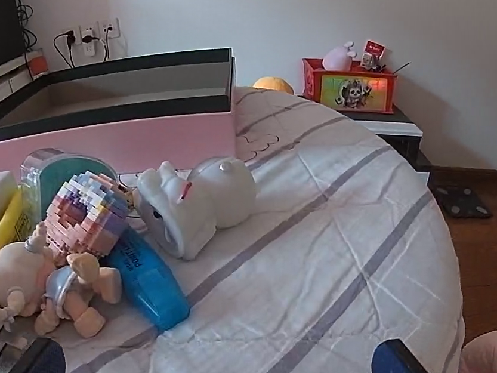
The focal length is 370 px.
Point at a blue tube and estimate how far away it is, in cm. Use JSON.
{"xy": [151, 278], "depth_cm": 17.9}
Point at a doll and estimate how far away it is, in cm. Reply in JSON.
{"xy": [73, 289], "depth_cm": 17.0}
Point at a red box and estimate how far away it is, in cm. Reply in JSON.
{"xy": [348, 84], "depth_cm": 117.9}
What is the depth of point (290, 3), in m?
1.196
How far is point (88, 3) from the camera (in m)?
1.208
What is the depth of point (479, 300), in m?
1.001
